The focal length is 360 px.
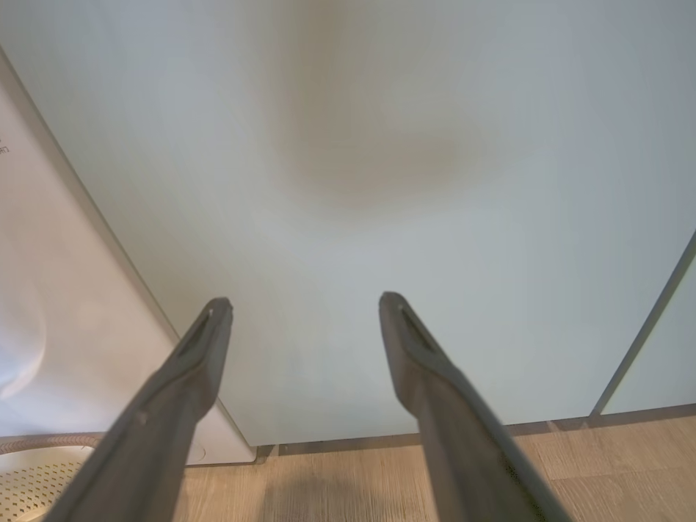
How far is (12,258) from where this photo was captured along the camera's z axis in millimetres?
250

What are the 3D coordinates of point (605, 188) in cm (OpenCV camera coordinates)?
(16.4, -4.6, 24.3)

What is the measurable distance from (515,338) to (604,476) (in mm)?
282

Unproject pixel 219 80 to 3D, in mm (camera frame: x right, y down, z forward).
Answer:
(-66, -93, 176)

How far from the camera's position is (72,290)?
25.9cm

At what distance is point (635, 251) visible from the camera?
28.1 cm

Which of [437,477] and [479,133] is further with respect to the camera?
[479,133]

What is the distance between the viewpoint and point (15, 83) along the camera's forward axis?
16.5 cm

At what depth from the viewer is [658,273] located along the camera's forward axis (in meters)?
0.299

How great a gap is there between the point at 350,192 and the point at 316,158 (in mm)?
31

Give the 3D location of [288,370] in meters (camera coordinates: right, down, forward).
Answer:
(-0.058, 0.107, 0.344)

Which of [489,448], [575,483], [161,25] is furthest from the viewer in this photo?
[575,483]

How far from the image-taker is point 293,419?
1.338ft

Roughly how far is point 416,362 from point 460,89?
0.165m

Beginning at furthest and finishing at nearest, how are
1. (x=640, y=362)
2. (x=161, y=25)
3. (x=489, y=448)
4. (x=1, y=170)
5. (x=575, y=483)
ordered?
(x=575, y=483) > (x=640, y=362) > (x=1, y=170) > (x=161, y=25) > (x=489, y=448)

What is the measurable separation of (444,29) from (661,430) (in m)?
0.585

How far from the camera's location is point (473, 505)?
6.0 cm

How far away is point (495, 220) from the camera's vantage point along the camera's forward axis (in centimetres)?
25.0

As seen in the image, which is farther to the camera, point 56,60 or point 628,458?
point 628,458

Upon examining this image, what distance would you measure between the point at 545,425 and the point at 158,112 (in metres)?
0.571

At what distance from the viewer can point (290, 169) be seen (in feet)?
0.693

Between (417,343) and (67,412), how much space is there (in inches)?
18.61

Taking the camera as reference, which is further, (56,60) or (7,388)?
(7,388)
